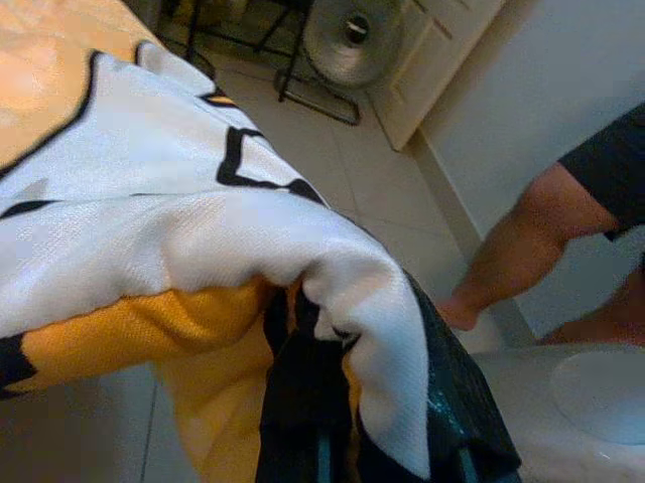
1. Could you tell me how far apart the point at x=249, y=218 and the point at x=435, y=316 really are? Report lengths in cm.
3.5 cm
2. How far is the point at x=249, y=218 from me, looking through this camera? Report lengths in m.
0.064 m
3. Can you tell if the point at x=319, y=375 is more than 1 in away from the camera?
yes
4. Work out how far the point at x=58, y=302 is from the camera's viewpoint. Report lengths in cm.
6.9 cm
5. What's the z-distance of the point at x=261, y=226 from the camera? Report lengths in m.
0.063 m
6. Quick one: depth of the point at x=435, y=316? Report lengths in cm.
6.9 cm
